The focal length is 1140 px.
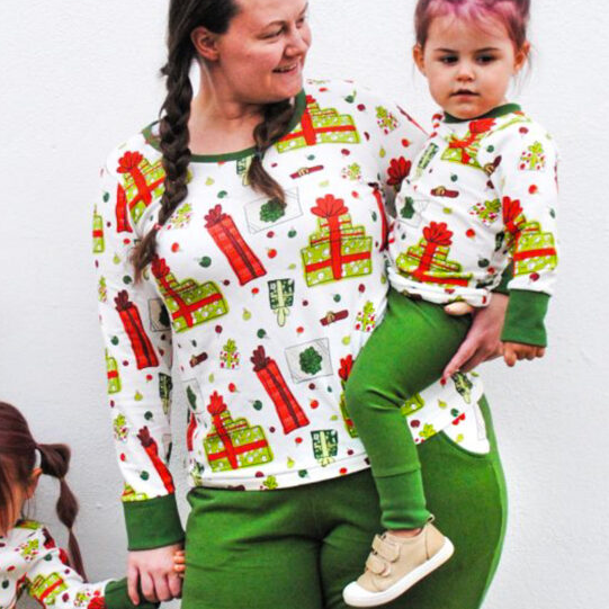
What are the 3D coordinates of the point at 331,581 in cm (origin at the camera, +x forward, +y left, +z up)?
(189, -5, -47)

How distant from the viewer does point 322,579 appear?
190 cm

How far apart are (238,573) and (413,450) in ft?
1.21

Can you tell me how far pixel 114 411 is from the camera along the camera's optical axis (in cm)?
203

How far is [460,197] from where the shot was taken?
1.85m

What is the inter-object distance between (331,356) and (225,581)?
16.5 inches

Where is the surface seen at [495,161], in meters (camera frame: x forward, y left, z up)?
(1.84, -0.30, 0.22)

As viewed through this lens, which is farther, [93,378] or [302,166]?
[93,378]

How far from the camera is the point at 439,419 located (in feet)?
6.13

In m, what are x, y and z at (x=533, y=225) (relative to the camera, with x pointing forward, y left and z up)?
(1.76, -0.35, 0.12)

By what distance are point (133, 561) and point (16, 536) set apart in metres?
0.34

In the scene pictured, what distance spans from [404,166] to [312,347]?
383 millimetres

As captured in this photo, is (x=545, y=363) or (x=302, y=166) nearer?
(x=302, y=166)

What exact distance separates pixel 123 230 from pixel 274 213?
10.9 inches

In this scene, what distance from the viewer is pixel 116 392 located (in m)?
2.02

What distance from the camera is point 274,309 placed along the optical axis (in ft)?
6.17

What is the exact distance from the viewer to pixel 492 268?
6.20 feet

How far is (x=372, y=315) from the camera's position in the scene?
6.24 ft

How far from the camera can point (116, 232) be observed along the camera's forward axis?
6.46 ft

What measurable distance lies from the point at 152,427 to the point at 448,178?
2.22 feet
